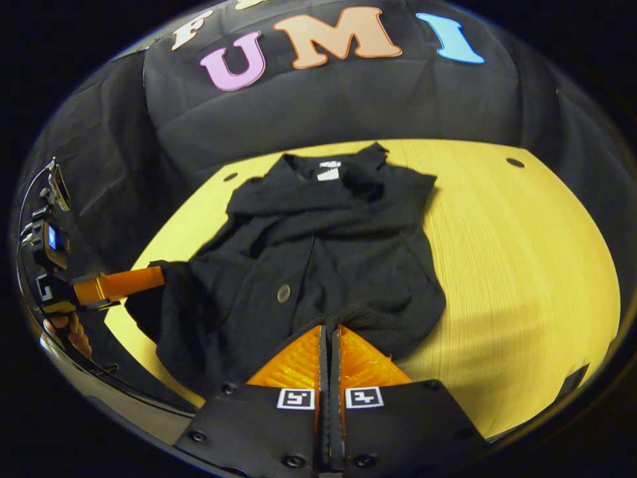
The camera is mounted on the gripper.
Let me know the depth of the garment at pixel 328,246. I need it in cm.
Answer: about 29.9 centimetres
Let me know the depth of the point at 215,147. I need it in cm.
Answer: about 85.5 centimetres
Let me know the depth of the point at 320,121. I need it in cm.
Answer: about 69.4 centimetres
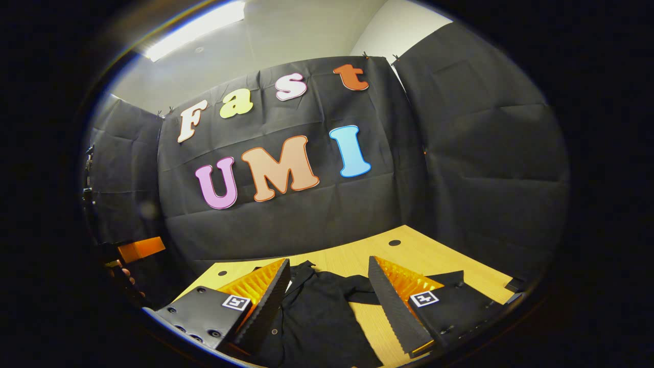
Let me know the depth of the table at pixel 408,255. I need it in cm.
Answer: about 55.1 centimetres
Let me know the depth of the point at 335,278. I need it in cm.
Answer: about 51.5 centimetres
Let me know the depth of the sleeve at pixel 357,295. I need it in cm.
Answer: about 40.9 centimetres
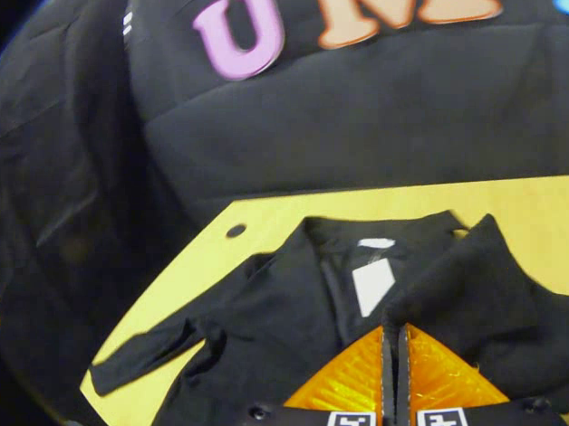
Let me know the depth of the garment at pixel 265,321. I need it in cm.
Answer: about 34.3 centimetres
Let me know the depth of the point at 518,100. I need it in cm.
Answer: about 42.7 centimetres
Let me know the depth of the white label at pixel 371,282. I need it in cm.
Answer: about 33.6 centimetres
